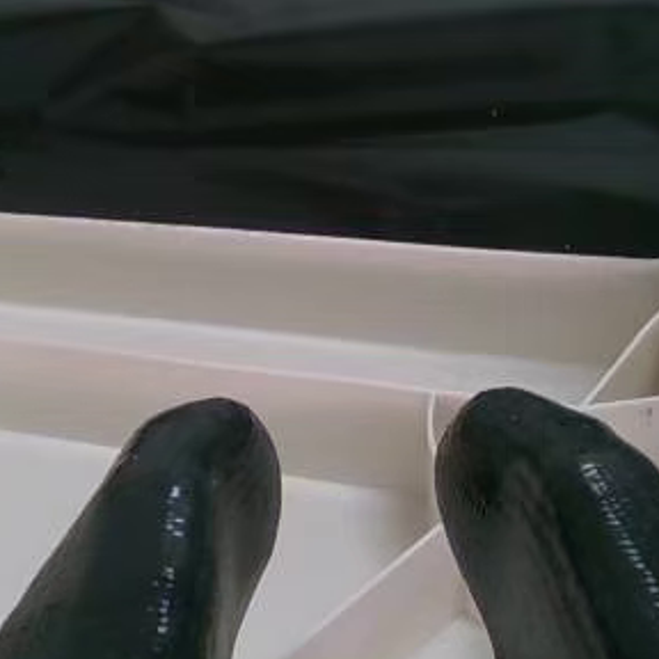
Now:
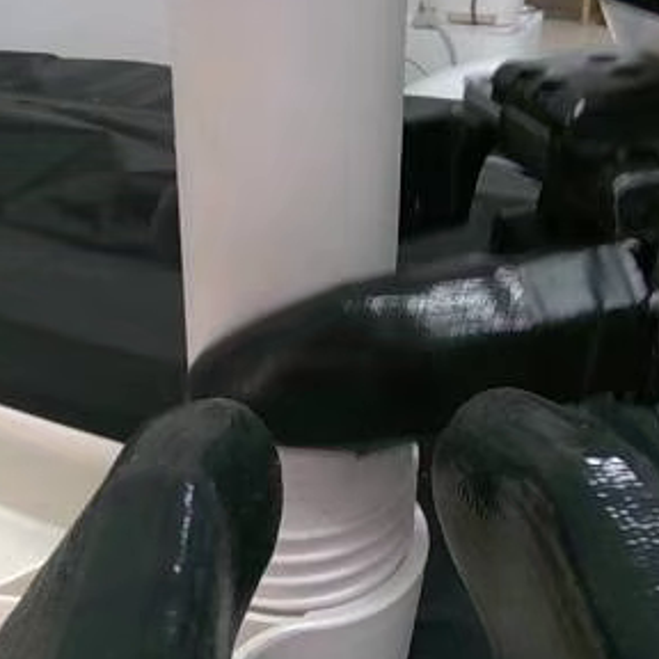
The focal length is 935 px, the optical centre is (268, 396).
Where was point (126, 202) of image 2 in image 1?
[208, 80]
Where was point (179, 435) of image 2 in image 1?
on the gripper
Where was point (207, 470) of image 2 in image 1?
on the gripper
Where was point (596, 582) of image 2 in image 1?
on the gripper
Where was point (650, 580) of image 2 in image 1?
on the gripper
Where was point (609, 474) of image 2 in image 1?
on the gripper
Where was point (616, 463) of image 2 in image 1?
on the gripper
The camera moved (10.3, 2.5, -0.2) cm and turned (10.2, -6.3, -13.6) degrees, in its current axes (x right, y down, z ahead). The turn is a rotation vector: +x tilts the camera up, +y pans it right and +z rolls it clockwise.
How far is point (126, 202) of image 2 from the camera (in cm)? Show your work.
Same point in image 1: (208, 80)
Lens distortion: small
With the camera's turn undone = (208, 80) rotated by (-10.2, 6.3, 13.6) degrees = (364, 262)
Shift in x = 364 − 126 = 238 px
Pixels from centre = 364 − 268 = 96 px
Depth = (focal length × move right − pixels from centre × move ahead) / shift = (935 × 10.3 − 96 × (-0.2)) / 238 = (9630.5 − (-19.2)) / 238 = 9649.7 / 238 = 40.5 cm
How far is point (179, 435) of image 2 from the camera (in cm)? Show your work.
Same point in image 1: it moves with the camera, so can't triangulate
Depth ≈ 8.9 cm
